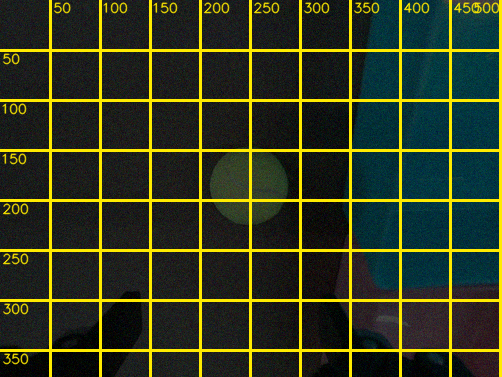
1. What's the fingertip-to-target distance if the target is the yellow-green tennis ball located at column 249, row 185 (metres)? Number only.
0.102
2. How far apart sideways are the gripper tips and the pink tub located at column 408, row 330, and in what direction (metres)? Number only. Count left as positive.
-0.221
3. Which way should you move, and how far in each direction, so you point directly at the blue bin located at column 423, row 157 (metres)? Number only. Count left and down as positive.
(-0.186, -0.075)
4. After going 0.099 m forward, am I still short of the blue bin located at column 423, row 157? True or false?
True.
